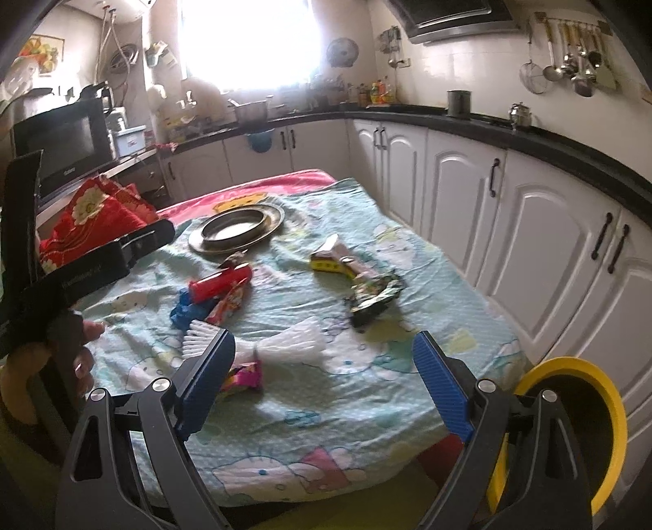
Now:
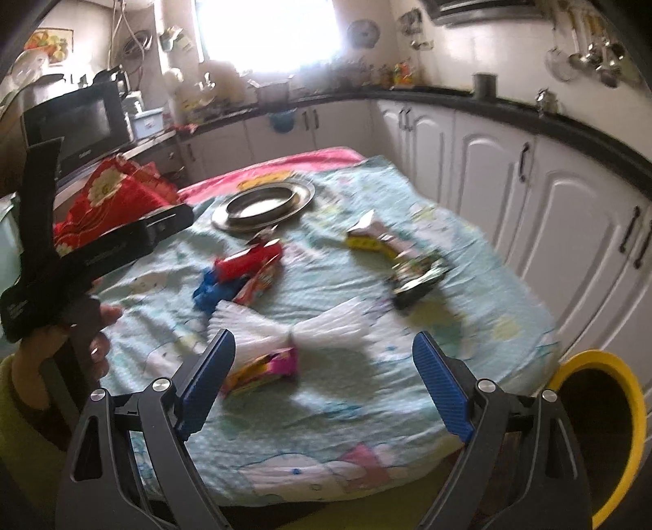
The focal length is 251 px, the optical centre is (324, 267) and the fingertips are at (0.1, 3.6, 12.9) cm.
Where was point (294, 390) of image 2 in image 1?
[259, 400]
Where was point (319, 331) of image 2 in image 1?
[280, 347]
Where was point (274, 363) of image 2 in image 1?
[240, 375]
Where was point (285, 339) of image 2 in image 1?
[251, 354]
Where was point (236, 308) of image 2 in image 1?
[208, 326]
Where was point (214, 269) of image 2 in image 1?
[189, 290]
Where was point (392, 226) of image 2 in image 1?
[354, 248]
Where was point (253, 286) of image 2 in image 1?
[224, 307]
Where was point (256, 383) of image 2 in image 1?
[224, 394]
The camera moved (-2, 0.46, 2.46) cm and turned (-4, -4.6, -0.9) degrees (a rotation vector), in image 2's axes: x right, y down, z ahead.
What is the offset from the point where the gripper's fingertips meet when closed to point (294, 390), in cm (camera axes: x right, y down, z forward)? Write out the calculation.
Same point in image 1: (259, 400)
Lens distortion: too large to triangulate
Depth ≈ 18.7 cm
Right of the camera ≈ -2.4 cm
Down from the camera ≈ 10.1 cm
From the fingertips = (right, down, depth) − fingertips = (-2.4, 10.1, 18.7) − (0.1, 3.6, 12.9) = (-2.5, 6.5, 5.8) cm
Between the fingers? no
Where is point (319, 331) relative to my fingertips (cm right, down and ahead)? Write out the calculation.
Same point in image 1: (280, 347)
Lens distortion: too large to triangulate
Depth ≈ 20.5 cm
Right of the camera = (x − centre x) × depth ÷ focal length = (319 − 324) × 20.5 ÷ 251 = -0.4 cm
Down from the camera = (y − centre y) × depth ÷ focal length = (331 − 267) × 20.5 ÷ 251 = 5.2 cm
From the fingertips = (right, down, depth) − fingertips = (-0.4, 5.2, 20.5) − (0.1, 3.6, 12.9) = (-0.5, 1.6, 7.6) cm
Between the fingers? no
